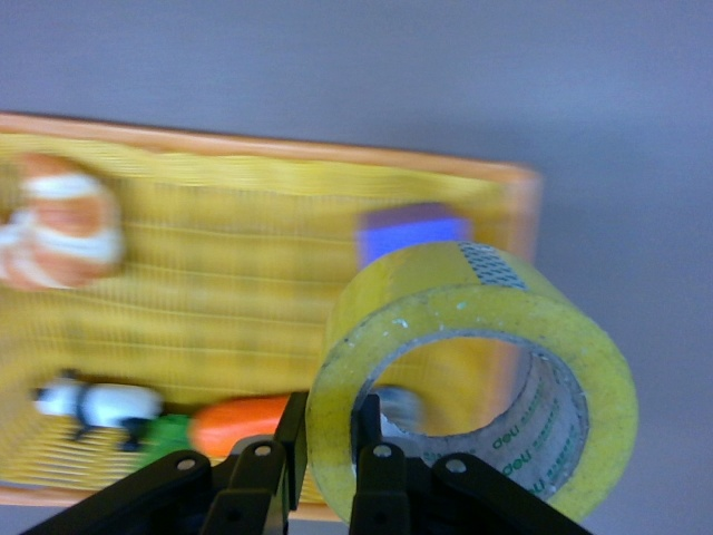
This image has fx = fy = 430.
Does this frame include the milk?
no
Give a pixel on the tape, and its distance along the optical axis in m.
[479, 357], 0.31 meters
Can you tell how far the tray near [223, 279] is from the camera? Report lengths in m. Roughly is fine. Digits only.
0.34
